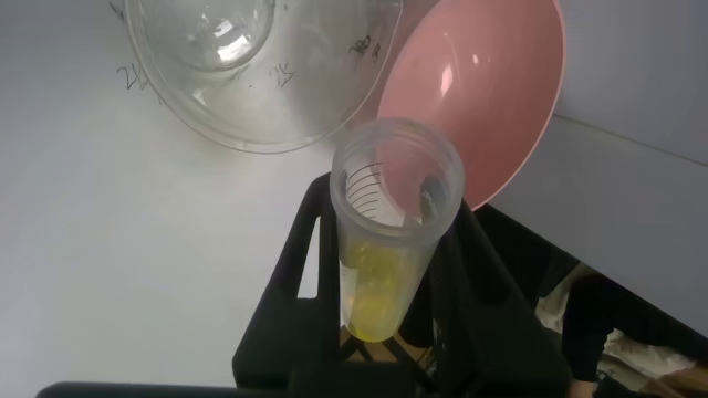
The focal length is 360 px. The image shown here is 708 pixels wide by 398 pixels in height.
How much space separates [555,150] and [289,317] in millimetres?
466

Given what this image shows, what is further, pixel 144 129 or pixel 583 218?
pixel 583 218

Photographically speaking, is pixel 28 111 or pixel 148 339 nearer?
pixel 28 111

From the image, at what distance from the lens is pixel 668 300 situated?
1.653ft

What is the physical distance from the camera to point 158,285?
24.4 cm

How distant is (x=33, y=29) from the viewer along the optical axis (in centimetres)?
15.3

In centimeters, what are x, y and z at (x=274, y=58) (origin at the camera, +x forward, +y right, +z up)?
(20.9, -4.5, 8.5)

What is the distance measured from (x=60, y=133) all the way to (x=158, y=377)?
206mm

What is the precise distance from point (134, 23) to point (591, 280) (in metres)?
0.976

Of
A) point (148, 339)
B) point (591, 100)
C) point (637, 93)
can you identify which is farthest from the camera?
point (591, 100)

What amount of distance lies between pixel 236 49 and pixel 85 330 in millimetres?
204

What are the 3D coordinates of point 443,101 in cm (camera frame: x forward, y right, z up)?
(27.6, 7.0, 7.8)

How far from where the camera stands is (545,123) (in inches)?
10.03

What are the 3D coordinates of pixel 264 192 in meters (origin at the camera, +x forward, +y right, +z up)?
(0.251, -0.060, 0.007)

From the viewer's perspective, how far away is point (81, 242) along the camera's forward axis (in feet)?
0.673

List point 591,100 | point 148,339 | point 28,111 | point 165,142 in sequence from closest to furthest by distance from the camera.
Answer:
point 28,111 < point 165,142 < point 148,339 < point 591,100

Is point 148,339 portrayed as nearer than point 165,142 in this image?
No

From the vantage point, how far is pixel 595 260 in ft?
1.931

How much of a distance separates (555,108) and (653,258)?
9.86 inches

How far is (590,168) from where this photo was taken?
42.1cm

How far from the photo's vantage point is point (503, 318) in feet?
0.241

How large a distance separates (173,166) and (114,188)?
0.108 ft

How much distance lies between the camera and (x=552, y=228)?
2.049 feet
